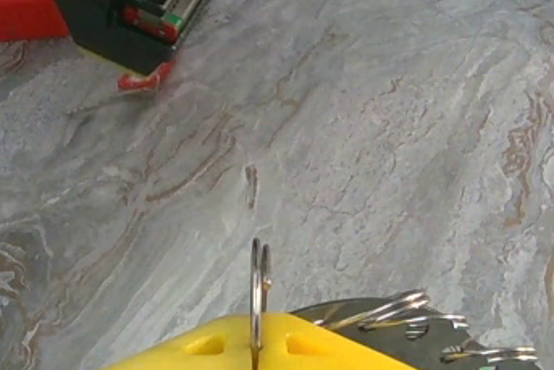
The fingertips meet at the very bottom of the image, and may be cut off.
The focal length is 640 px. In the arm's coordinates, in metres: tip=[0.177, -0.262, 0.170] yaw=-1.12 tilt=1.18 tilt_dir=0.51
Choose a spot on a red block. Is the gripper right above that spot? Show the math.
Red block: at (2, 8)
Spot straight below the gripper: below the picture
Offset right in the picture ~ -0.163 m
Offset up in the picture ~ 0.256 m
Picture right, in the arm's axes = (cos(yaw), sin(yaw)) = (cos(-1.12), sin(-1.12)) = (0.436, -0.900)
Picture up, in the arm's axes = (-sin(yaw), cos(yaw)) = (0.900, 0.436)
Move = offset right * picture right + offset up * picture up = -0.163 * (0.436, -0.900) + 0.256 * (0.900, 0.436) = (0.159, 0.258) m
Goal = tip + move = (0.177, -0.262) + (0.159, 0.258) = (0.336, -0.004) m
Distance to move = sqrt(0.159**2 + 0.258**2) = 0.303 m
Lined up (within 0.02 m)? 0.303 >= 0.02, so no
